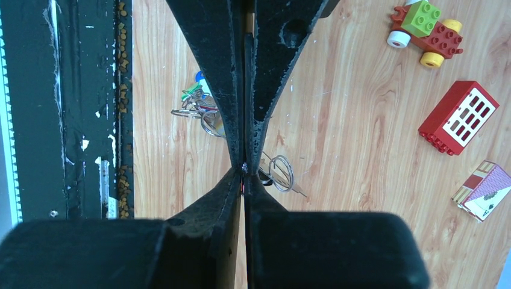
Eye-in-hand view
camera to the block toy near 467,105 distance pls
Answer:
37.9 centimeters
For my lab report, what is the width of the block toy near 467,105?
Answer:
7.0 centimeters
